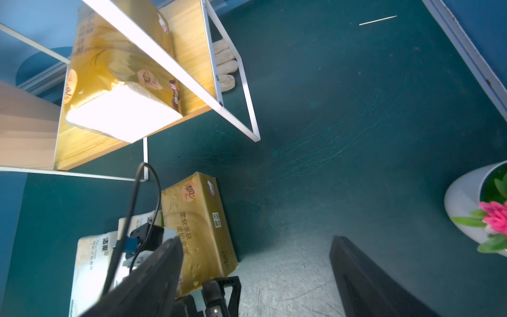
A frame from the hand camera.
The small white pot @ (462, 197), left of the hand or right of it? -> right
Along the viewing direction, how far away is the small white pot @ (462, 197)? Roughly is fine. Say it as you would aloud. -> twenty-one centimetres
